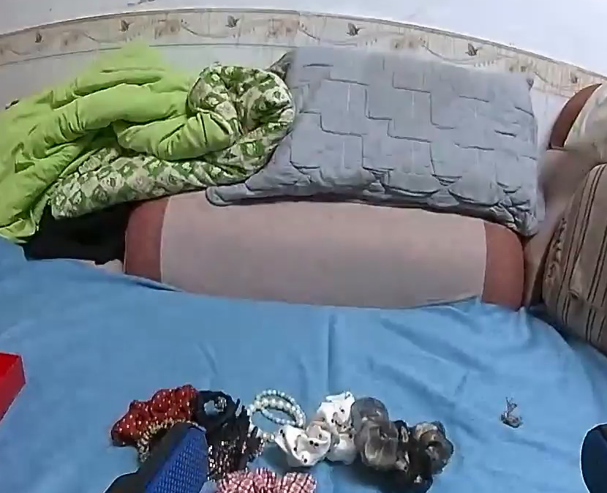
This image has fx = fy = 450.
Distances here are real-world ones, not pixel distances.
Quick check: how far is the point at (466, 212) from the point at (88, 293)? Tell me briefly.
Roughly 732 millimetres in a straight line.

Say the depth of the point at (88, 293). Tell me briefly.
Roughly 729 millimetres from the viewpoint.

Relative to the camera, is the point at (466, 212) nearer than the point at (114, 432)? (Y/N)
N.

